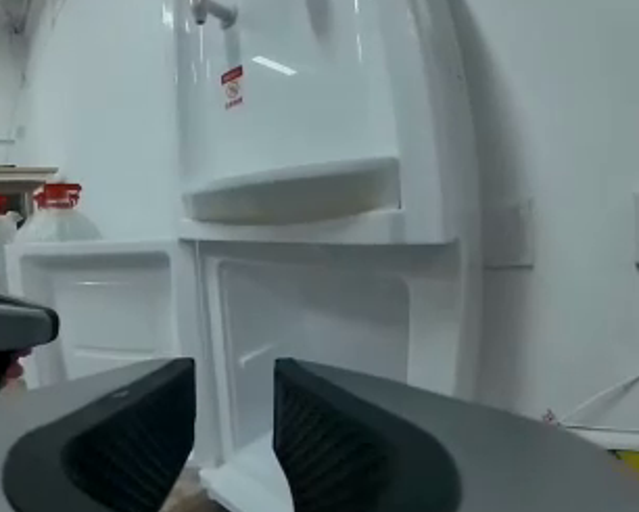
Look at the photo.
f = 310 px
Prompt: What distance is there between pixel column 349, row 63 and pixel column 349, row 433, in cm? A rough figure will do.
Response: Close to 25 centimetres.

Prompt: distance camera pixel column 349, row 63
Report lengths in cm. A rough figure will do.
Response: It's roughly 23 centimetres from the lens.

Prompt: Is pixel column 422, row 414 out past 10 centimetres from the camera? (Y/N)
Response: N.

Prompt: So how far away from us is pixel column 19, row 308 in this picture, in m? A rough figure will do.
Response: It's 0.15 metres away.

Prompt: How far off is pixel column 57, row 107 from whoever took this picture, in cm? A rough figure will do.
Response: I'd estimate 146 centimetres.

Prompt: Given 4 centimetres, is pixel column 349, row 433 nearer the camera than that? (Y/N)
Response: N.

